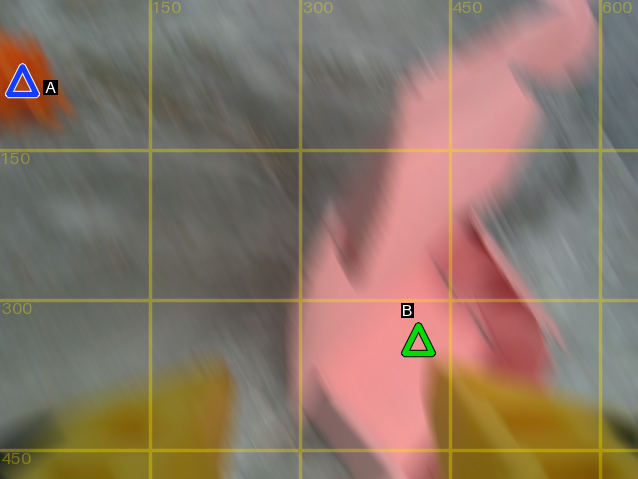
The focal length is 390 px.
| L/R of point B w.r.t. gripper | Right. |
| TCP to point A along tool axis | 0.123 m. |
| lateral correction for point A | 0.142 m to the left. |
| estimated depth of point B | 0.265 m. |
